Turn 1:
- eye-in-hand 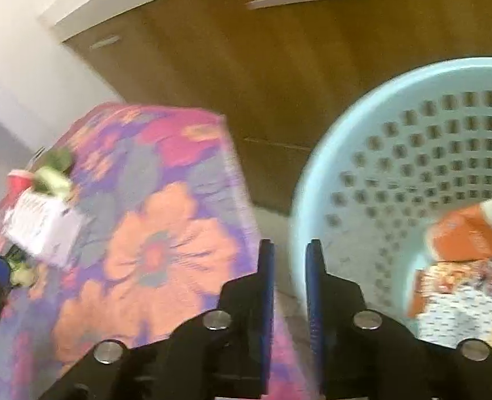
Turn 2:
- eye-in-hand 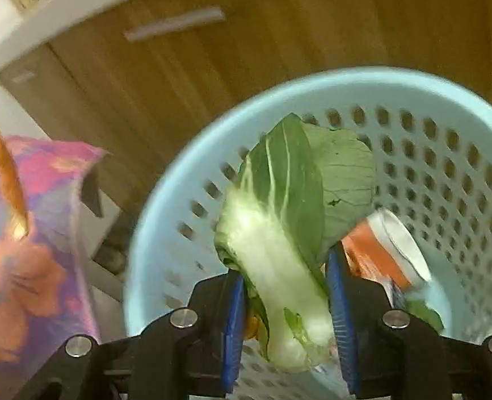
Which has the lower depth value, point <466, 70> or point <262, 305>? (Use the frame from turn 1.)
Point <262, 305>
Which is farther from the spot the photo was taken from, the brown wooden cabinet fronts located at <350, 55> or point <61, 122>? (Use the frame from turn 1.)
Point <61, 122>
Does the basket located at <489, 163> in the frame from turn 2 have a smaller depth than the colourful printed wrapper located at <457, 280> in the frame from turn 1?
Yes
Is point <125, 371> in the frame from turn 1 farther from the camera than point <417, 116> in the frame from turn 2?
No
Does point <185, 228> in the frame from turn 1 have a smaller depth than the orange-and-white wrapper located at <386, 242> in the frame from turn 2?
Yes
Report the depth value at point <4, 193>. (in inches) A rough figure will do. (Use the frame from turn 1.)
38 in
